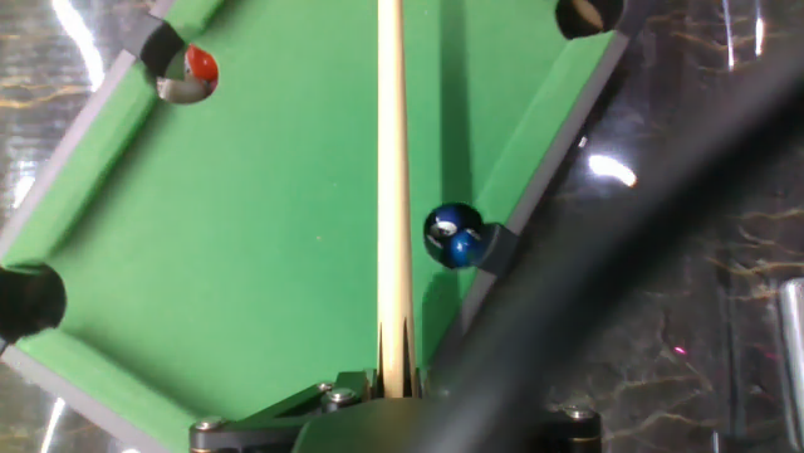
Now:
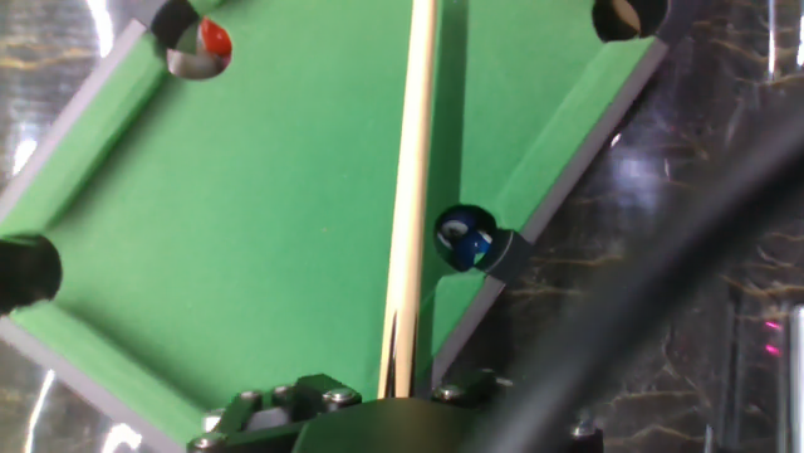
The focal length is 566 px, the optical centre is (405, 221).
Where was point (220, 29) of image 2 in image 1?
[206, 55]
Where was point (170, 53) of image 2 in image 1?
[159, 80]
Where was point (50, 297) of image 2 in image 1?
[56, 324]
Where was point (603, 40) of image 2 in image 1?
[567, 38]
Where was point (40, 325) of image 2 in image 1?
[47, 351]
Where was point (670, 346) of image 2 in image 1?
[665, 331]
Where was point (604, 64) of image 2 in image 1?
[570, 60]
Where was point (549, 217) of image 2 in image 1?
[532, 207]
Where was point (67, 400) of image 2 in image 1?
[76, 433]
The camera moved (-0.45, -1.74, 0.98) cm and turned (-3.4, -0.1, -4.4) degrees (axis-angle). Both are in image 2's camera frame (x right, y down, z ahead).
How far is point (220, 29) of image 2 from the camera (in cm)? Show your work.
In image 1: (206, 55)
Lens distortion: small
With the camera's turn undone = (206, 55) rotated by (3.4, 0.1, 4.4) degrees = (218, 3)
Shift in y = 3 - 29 = -26 px
Pixels from centre = 3 - 221 = -218 px
Depth = (focal length * move down - pixels from centre * move ahead) / shift = (566 * (-1.74) - (-218) * 0.98) / (-26) = (-984.84 - (-213.64)) / (-26) = -771.2 / (-26) = 29.7 cm
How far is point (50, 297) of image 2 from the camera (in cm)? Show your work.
In image 1: (56, 324)
Lens distortion: small
With the camera's turn undone = (56, 324) rotated by (3.4, 0.1, 4.4) degrees = (54, 263)
Shift in y = 263 - 297 = -34 px
Pixels from centre = 263 - 221 = 42 px
Depth = (focal length * move down - pixels from centre * move ahead) / shift = (566 * (-1.74) - 42 * 0.98) / (-34) = (-984.84 - 41.16) / (-34) = -1026 / (-34) = 30.2 cm
